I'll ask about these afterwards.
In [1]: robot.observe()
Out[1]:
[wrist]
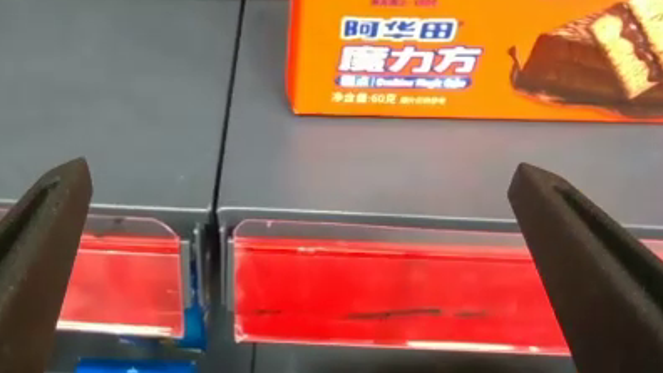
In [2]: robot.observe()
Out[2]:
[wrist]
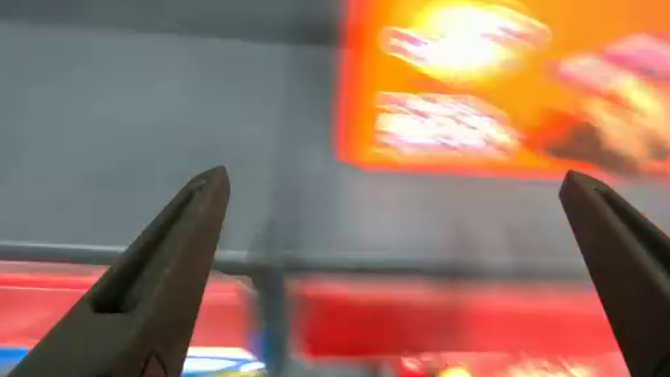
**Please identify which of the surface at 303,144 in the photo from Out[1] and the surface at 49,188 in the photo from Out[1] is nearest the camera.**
The surface at 49,188 in the photo from Out[1].

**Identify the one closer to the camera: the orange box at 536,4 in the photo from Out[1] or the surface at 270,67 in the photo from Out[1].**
The orange box at 536,4 in the photo from Out[1].

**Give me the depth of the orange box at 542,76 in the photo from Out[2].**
About 154 mm.

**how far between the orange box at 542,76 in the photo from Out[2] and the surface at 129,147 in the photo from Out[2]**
About 178 mm.

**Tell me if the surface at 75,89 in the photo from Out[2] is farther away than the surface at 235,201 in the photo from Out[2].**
Yes.

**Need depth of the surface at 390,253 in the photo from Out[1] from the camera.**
About 183 mm.

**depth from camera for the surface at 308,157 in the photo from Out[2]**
About 203 mm.

